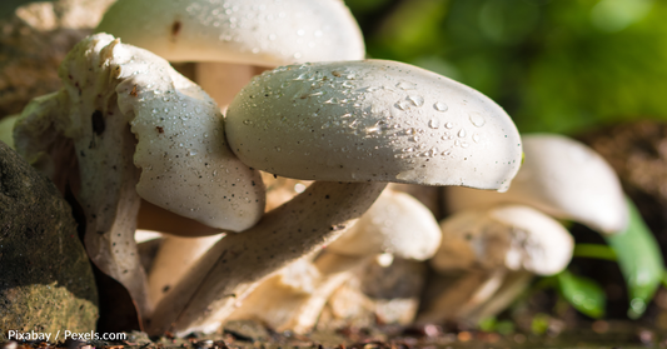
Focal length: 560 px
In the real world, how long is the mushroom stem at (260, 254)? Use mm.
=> 42
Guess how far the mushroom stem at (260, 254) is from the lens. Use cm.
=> 8.4
